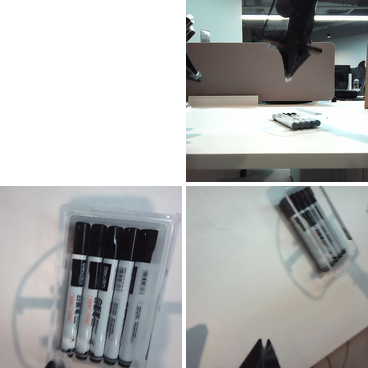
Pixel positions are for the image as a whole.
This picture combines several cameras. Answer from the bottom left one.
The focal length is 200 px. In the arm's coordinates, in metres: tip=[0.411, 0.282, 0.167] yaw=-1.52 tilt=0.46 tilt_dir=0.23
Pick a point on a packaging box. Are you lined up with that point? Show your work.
Packaging box: pixel (176, 223)
Going straight down, the gripper lands at: (76, 313)
Offset right in the picture ≈ 0.097 m
Offset up in the picture ≈ 0.092 m
Picture right, in the arm's axes = (cos(yaw), sin(yaw)) = (cos(-1.52), sin(-1.52)) = (0.051, -0.999)
Picture up, in the arm's axes = (-sin(yaw), cos(yaw)) = (0.999, 0.051)
Move = offset right · picture right + offset up · picture up = 0.097 · (0.051, -0.999) + 0.092 · (0.999, 0.051) = (0.097, -0.092) m
Target = tip + move = (0.411, 0.282) + (0.097, -0.092) = (0.508, 0.190) m
Length of the move = √(0.097² + (-0.092)²) = 0.134 m
Lined up (within 0.02 m)? 0.134 ≥ 0.02, so no
